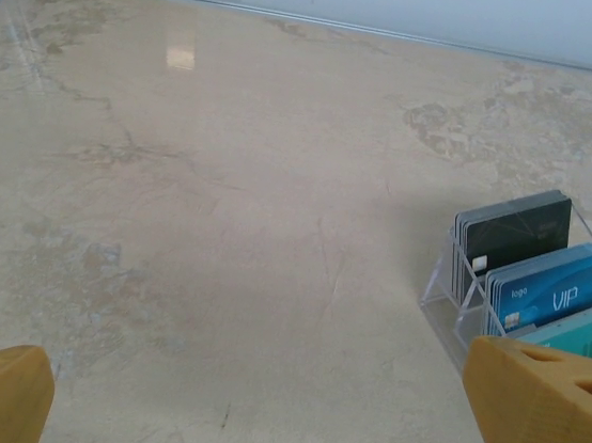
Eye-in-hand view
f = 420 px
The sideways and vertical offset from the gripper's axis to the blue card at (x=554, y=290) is 18.4 centimetres to the right and 8.5 centimetres down.
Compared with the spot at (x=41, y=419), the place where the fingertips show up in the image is higher.
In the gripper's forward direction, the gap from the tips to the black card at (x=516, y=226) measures 15.8 centimetres.
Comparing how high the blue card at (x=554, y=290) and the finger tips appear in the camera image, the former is higher.
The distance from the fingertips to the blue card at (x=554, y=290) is 24.5 centimetres.
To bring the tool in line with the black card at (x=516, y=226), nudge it right.
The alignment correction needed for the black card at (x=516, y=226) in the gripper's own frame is 16.4 centimetres to the right and 5.2 centimetres down.
